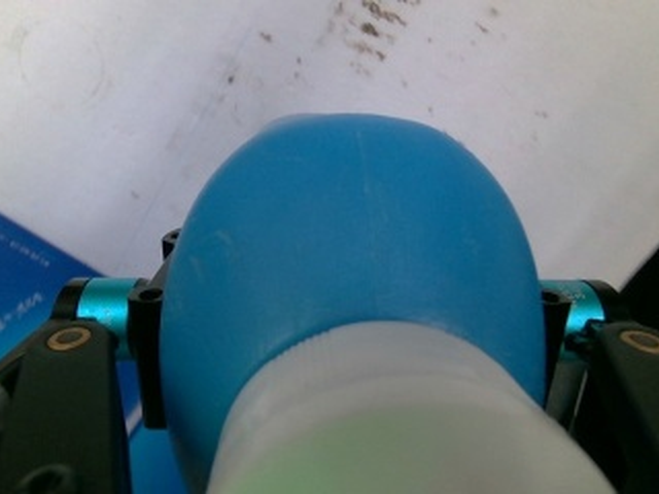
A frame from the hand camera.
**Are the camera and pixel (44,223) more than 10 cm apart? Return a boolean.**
True

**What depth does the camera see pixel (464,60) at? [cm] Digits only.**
27.4

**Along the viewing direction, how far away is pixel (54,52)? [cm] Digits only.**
25.0

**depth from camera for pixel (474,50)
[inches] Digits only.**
10.7

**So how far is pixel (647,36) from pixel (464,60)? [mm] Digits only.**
106

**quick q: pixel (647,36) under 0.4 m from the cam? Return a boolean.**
True

